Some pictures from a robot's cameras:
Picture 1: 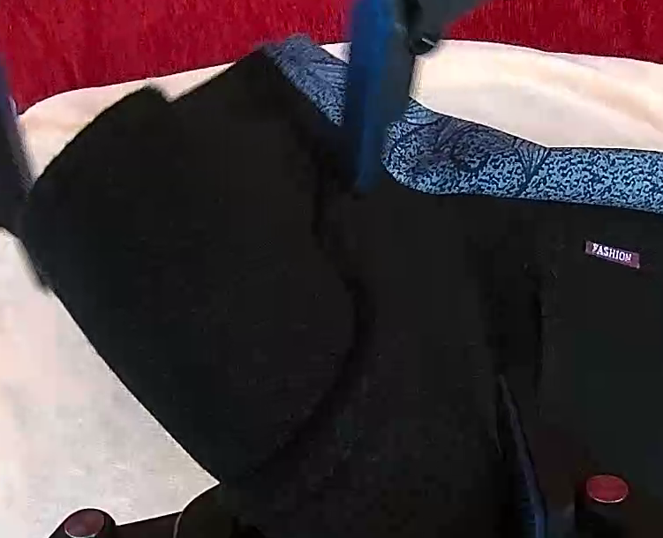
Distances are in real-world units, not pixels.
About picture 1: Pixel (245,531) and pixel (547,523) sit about 45 mm from each other.
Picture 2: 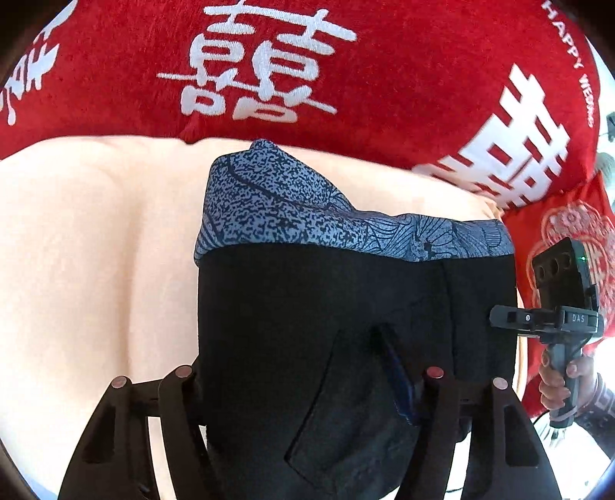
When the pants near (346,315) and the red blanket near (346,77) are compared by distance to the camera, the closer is the pants.
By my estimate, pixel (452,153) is 241 mm from the camera.
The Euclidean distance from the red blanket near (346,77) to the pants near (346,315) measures 200 mm.
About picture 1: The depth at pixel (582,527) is 67 mm.
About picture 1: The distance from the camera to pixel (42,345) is 265 mm.
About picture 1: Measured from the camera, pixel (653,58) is 240 mm away.
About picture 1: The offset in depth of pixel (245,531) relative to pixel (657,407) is -61 mm.
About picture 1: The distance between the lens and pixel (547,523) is 68 mm.
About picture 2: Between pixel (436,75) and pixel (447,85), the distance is 18 mm.
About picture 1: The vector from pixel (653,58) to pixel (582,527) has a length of 268 mm.
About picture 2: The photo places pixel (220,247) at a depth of 96 mm.
